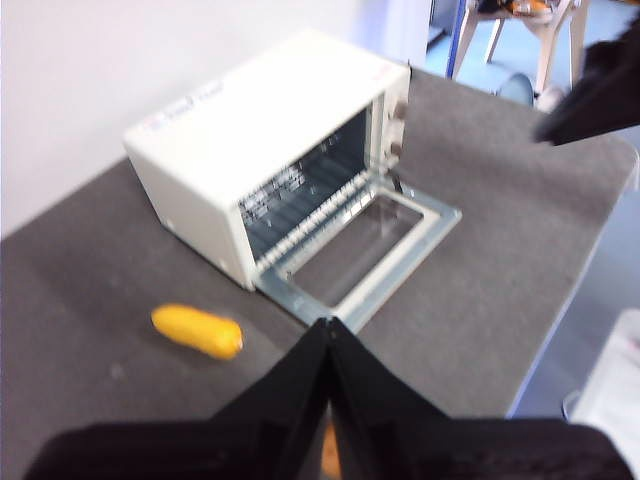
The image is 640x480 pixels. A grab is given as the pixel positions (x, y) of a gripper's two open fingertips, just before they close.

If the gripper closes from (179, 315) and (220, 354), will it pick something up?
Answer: No

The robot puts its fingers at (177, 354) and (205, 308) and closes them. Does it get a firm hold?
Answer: Yes

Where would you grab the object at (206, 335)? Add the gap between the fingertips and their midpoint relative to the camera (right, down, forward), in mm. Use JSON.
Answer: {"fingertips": [[177, 359], [222, 311]], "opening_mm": 85, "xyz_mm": [-171, 127, 613]}

